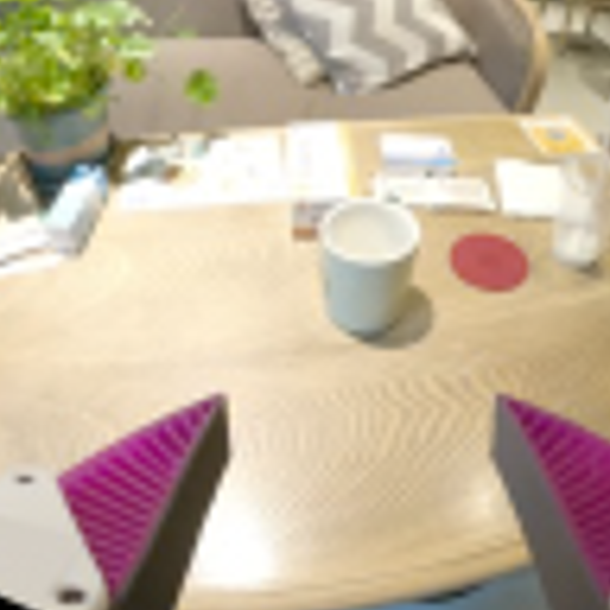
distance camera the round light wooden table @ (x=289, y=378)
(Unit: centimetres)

48.7 centimetres

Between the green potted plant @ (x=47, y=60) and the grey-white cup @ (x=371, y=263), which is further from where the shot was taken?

the green potted plant

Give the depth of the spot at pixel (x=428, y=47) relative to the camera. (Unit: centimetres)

127.6 centimetres

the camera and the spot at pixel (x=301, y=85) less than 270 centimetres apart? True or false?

true

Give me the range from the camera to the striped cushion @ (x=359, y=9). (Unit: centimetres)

123.4 centimetres

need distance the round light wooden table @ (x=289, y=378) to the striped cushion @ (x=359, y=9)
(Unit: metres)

1.096 metres

